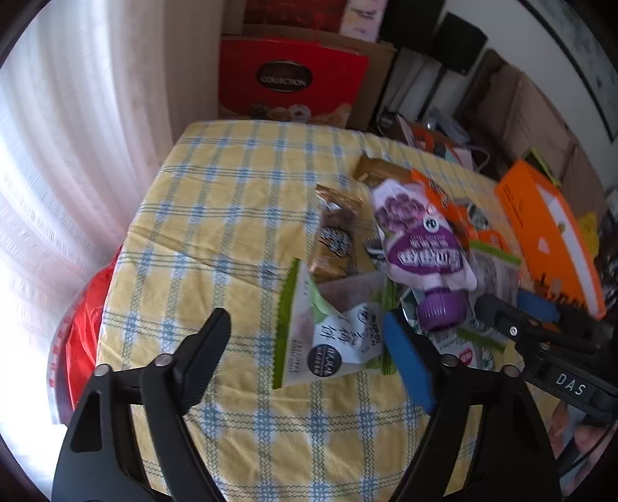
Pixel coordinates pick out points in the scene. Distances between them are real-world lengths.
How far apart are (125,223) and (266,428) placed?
302 millimetres

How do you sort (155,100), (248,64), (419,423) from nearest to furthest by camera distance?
1. (419,423)
2. (155,100)
3. (248,64)

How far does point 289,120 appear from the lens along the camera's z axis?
483 millimetres

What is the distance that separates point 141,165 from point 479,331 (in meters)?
0.34

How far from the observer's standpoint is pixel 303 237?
16.7 centimetres

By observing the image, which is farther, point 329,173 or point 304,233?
point 329,173

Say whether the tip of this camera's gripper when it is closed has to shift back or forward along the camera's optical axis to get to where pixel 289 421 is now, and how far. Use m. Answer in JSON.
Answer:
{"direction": "back", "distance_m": 0.026}

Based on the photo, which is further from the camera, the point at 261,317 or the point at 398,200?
the point at 398,200

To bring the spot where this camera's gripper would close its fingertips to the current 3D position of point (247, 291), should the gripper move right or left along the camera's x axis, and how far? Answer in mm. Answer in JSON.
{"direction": "left", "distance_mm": 35}

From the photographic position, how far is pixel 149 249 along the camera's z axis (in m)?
0.14

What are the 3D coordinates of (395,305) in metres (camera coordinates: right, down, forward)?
(0.057, 0.036, 0.143)

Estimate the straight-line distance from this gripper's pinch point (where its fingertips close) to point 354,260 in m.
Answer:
0.05

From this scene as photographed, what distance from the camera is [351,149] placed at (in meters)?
0.23

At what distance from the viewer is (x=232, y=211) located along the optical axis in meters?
0.17

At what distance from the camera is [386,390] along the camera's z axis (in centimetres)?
11.9

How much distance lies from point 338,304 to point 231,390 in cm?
7.5

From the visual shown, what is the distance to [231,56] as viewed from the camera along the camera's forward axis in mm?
329

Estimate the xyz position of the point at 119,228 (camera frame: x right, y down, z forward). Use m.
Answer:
(-0.256, -0.029, 0.251)

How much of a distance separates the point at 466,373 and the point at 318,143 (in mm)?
232

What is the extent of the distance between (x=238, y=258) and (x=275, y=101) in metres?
0.43

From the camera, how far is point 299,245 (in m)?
0.16

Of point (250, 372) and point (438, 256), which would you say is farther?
point (438, 256)

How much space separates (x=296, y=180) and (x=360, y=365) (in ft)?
0.50

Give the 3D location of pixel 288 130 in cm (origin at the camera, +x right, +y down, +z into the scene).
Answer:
(-2.0, -12.9, 23.5)

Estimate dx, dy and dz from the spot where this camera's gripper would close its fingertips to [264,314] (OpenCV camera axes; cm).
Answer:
(-2.5, 0.3, 0.3)

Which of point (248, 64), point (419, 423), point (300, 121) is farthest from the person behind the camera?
point (300, 121)

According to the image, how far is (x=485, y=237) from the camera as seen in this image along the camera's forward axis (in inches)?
7.33
